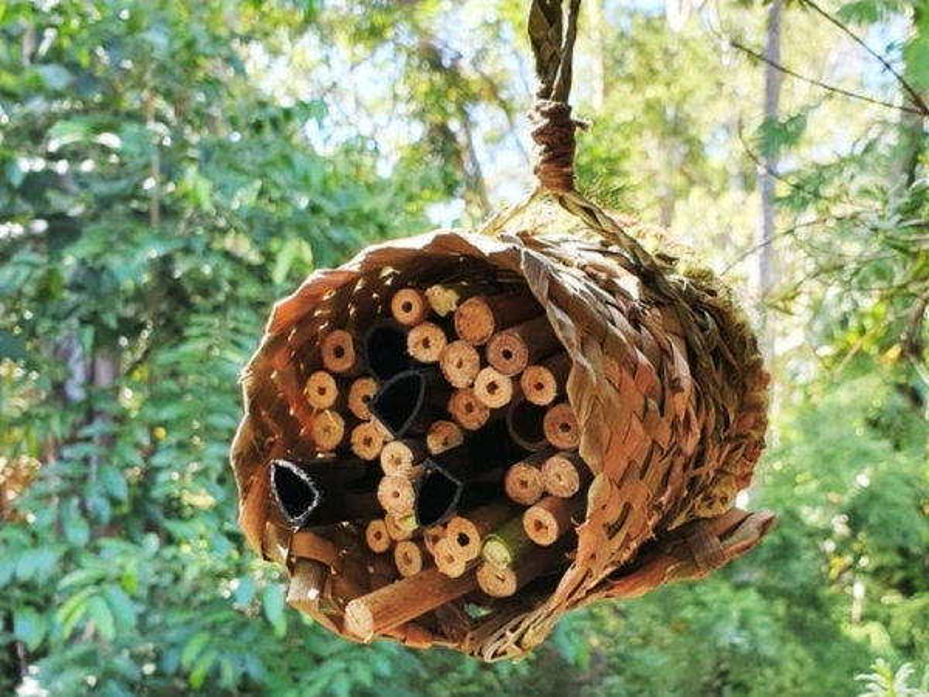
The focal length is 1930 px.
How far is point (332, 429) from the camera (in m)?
0.86
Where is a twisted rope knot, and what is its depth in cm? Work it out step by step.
Pixel: (555, 144)
Opposite edges: (551, 99), (556, 192)
Apparent span = sqrt((556 - 551)^2 + (192 - 99)^2) = 93 px
True span: about 4.2 cm
Distance from the camera = focal length * true span / apparent span = 1930 * 4.2 / 93 = 87.2 cm
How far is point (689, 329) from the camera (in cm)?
86.1
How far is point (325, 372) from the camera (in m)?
0.85
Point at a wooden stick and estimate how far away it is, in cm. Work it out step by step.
Pixel: (403, 601)
Opposite edges: (346, 624), (473, 575)
Apparent span = sqrt((473 - 346)^2 + (624 - 575)^2) = 136 px
True span: about 5.7 cm
Distance from the camera = focal length * true span / apparent span = 1930 * 5.7 / 136 = 80.9 cm
